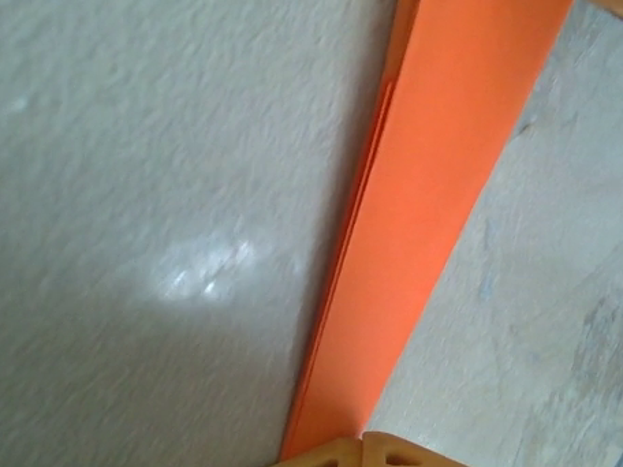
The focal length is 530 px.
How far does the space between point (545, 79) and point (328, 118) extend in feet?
0.203

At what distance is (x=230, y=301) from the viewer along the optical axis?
67 mm

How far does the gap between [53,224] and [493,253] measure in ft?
0.287

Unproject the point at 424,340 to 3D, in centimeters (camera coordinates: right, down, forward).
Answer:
(2.2, 2.1, 10.1)

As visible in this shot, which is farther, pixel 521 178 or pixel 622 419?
pixel 622 419

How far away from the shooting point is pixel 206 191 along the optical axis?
0.202 feet

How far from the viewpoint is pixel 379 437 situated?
3.36 inches

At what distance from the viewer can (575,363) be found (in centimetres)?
17.1

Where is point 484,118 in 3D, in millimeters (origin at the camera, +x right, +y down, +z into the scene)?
(30, -20, 92)

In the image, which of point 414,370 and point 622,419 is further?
point 622,419

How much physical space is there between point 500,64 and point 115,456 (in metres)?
0.083

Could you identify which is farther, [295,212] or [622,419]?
[622,419]

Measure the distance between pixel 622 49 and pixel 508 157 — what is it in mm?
57

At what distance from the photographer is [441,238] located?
0.092 metres

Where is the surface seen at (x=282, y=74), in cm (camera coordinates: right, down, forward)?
(-0.3, -1.9, 6.5)

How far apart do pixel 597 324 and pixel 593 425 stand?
6.0 cm

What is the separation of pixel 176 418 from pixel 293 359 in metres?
0.019

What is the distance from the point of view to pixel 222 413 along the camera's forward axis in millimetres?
71

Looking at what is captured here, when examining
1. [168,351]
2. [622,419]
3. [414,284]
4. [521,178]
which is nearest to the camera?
[168,351]

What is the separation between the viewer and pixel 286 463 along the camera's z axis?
0.078 m

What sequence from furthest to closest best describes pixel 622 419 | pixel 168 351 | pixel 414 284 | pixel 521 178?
pixel 622 419
pixel 521 178
pixel 414 284
pixel 168 351

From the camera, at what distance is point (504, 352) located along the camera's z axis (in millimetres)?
129

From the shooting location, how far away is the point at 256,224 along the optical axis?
67 millimetres
